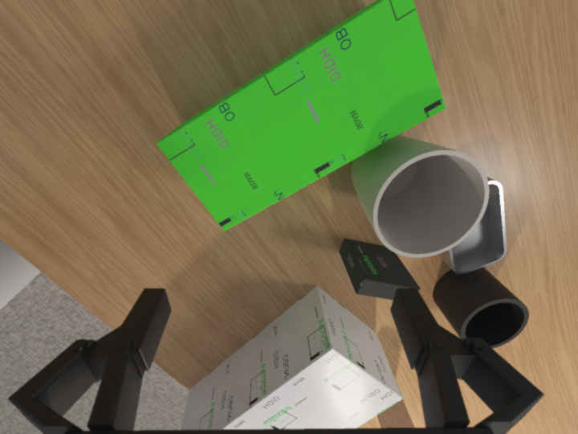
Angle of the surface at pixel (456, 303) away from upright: 0°
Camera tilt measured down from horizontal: 63°
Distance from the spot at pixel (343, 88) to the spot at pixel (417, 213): 0.14 m
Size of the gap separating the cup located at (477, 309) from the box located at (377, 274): 0.08 m
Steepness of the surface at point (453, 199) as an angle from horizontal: 85°
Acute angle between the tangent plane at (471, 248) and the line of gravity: 90°
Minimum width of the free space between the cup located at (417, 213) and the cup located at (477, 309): 0.12 m
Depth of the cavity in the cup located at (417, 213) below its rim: 0.09 m
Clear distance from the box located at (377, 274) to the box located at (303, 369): 0.05 m
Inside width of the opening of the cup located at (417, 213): 0.08 m
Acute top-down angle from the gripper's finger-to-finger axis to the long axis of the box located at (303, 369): 46°
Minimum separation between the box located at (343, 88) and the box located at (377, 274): 0.10 m
